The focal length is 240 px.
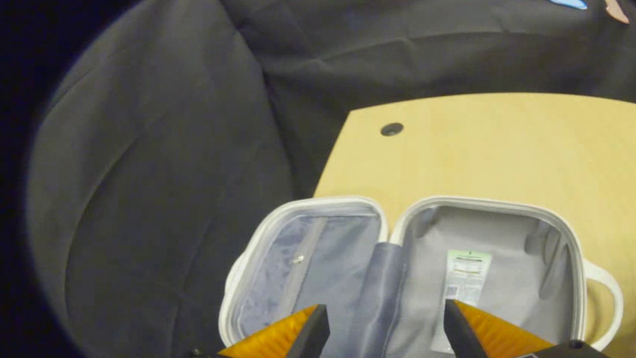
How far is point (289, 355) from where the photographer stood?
0.256ft

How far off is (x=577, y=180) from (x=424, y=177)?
12.66 inches

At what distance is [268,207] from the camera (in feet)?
3.431

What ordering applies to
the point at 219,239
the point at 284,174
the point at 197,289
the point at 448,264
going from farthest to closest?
the point at 284,174 > the point at 219,239 > the point at 197,289 > the point at 448,264

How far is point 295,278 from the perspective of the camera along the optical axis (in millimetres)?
332

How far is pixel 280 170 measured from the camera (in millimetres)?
1153

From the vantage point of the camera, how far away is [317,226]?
38.0 centimetres

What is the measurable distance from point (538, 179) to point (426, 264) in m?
0.290

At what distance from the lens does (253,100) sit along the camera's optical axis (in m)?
1.064

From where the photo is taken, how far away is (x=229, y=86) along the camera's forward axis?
0.947 m

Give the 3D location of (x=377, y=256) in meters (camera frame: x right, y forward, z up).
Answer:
(0.068, 0.263, -0.104)

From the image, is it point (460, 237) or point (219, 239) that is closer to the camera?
point (460, 237)

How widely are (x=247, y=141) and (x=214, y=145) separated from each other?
17.4 centimetres

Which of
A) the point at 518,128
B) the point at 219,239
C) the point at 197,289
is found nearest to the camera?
the point at 518,128

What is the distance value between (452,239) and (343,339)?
211 mm

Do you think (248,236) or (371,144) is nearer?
(371,144)

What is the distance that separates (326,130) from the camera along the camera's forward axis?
3.826 ft

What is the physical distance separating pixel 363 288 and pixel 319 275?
87 millimetres

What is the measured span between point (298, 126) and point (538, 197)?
110.6 cm

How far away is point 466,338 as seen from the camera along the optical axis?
0.235 feet

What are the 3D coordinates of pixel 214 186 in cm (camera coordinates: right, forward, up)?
(-39.7, 85.1, -1.9)

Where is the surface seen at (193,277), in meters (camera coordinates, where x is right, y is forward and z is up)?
(-0.452, 0.683, -0.347)

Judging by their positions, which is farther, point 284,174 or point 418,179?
point 284,174
